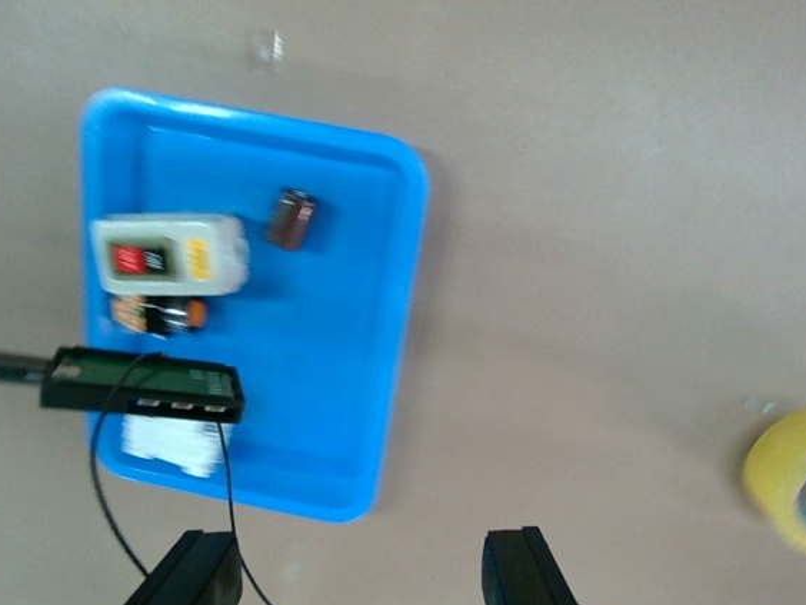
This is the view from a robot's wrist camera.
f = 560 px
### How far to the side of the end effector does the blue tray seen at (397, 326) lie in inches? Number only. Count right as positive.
+0.4

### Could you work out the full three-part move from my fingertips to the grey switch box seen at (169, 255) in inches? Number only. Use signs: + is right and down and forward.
-6.3, -4.3, +10.0

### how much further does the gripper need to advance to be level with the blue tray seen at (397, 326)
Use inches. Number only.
10.8

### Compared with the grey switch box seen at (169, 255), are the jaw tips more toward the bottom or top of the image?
bottom

